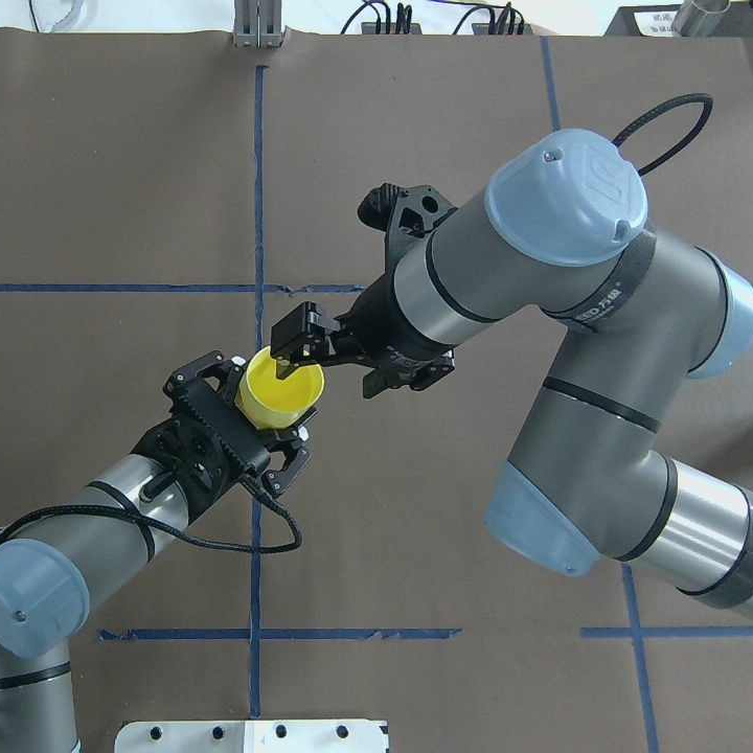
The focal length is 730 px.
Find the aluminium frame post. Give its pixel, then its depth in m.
(257, 23), 0.992 m
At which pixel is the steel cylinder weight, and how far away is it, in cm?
(693, 18), 107.6 cm
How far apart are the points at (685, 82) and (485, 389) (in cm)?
56.1
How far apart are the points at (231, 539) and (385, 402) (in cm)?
23.5
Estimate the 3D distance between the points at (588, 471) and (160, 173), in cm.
69.3
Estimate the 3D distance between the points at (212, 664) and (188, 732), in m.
0.07
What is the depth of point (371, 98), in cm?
100.1
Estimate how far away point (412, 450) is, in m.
0.83
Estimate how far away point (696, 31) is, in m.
1.06
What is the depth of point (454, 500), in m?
0.81
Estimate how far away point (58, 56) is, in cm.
102.1
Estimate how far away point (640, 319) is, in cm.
43.7
